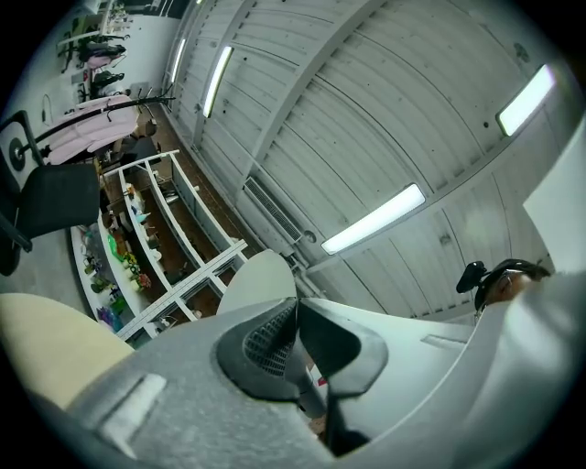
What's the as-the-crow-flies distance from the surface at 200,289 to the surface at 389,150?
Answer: Approx. 2.83 metres.
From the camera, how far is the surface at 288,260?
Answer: Approx. 2.36 metres.
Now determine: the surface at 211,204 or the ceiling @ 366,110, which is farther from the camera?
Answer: The surface at 211,204.
